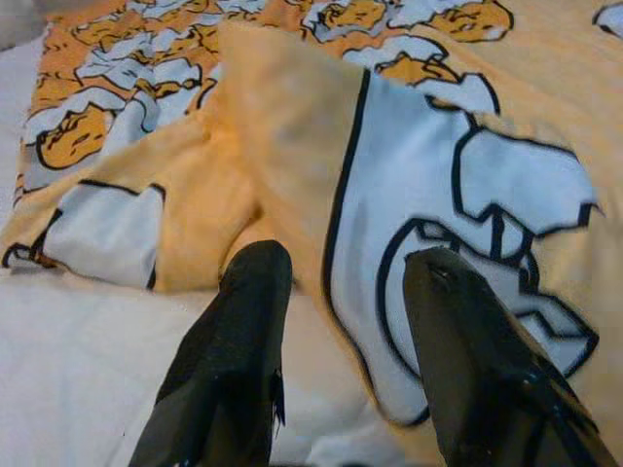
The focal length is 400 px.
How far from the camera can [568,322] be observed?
0.749 feet

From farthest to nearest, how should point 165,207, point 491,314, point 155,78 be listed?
1. point 155,78
2. point 165,207
3. point 491,314

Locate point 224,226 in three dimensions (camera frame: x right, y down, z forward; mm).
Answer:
(-65, -7, 283)

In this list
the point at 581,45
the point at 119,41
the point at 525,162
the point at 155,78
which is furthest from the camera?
the point at 119,41

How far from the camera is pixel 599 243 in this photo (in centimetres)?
24.2

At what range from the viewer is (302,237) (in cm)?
23.4

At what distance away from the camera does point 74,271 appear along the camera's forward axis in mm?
337

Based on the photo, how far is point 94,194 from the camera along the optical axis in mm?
345

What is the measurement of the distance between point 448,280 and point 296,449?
0.225 metres

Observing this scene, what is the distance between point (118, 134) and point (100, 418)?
32.6cm

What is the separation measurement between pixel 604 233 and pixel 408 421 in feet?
0.554

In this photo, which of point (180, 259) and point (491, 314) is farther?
point (180, 259)

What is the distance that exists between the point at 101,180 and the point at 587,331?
0.384 m

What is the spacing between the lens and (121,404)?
270mm

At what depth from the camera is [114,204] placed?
342 millimetres

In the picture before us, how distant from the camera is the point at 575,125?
0.356 m

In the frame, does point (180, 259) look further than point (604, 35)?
No

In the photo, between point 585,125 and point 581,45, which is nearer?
point 585,125

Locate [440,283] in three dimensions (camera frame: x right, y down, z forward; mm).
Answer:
(25, 10, 81)

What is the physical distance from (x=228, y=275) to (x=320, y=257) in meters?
0.147

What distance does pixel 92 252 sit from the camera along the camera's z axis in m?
0.328

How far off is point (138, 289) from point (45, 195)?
12.5cm

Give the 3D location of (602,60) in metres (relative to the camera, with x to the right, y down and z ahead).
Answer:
(0.294, -0.181, 0.405)
